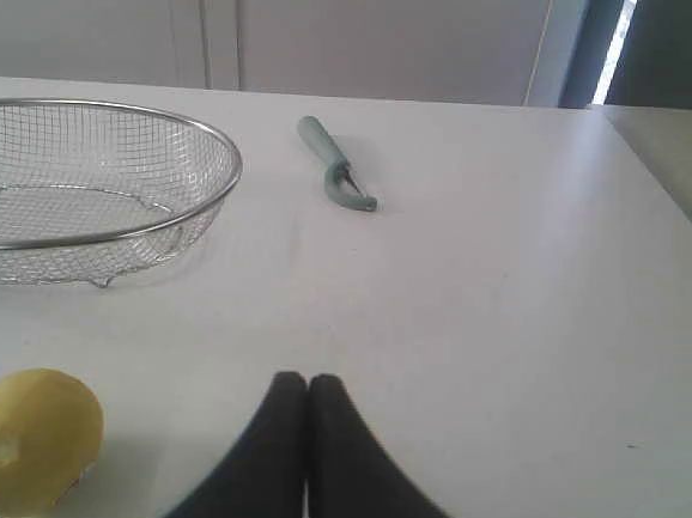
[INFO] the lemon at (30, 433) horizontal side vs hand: left
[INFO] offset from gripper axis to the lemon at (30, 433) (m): left: 0.112, down: 0.080
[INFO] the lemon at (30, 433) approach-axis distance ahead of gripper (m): 0.105
